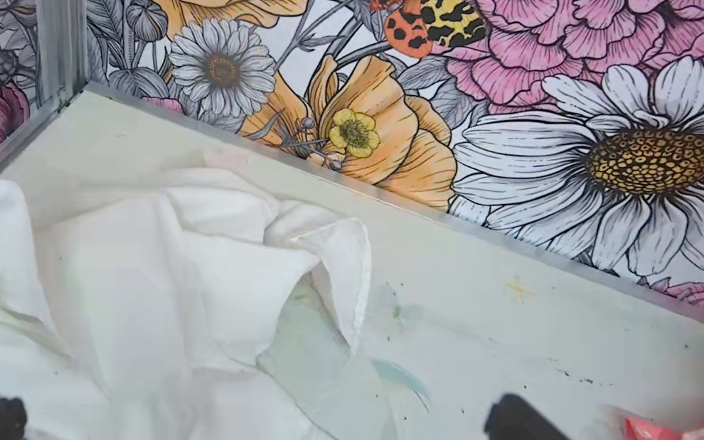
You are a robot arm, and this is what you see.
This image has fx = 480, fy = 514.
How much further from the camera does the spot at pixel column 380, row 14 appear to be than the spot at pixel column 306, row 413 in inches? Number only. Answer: 3.2
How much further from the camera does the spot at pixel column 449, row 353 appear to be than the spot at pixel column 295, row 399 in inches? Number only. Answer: 3.1
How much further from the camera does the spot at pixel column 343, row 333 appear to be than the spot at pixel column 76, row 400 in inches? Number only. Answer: 7.0
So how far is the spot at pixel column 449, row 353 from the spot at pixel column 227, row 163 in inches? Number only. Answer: 11.0
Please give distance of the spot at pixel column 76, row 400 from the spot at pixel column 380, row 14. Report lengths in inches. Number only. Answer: 15.6
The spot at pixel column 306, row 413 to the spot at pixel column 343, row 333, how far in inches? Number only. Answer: 2.9
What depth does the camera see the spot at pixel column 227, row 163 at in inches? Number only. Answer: 20.2
